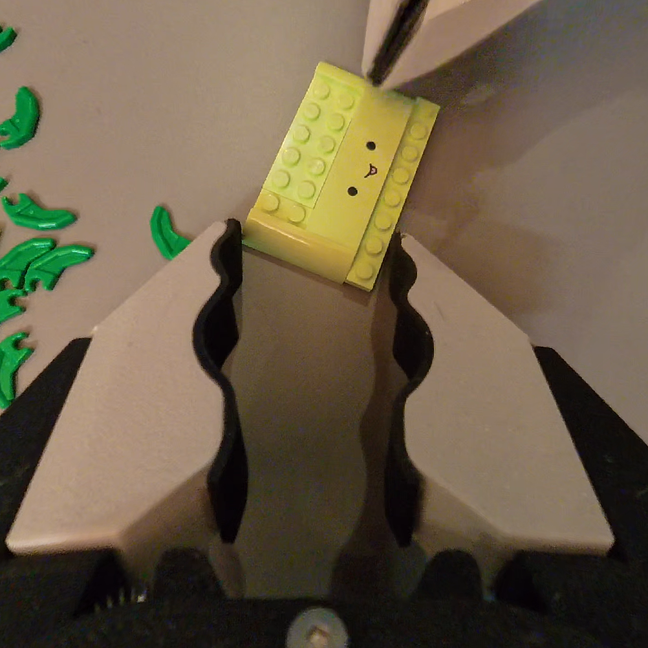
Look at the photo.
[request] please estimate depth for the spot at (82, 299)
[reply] About 14.3 cm.
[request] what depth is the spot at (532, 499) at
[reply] About 7.0 cm.
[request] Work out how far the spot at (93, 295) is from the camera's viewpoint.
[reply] About 14.4 cm.
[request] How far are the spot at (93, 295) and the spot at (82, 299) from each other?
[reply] About 0.3 cm.
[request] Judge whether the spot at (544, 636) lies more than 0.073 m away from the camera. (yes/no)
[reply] No.
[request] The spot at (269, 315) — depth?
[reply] About 14.9 cm.
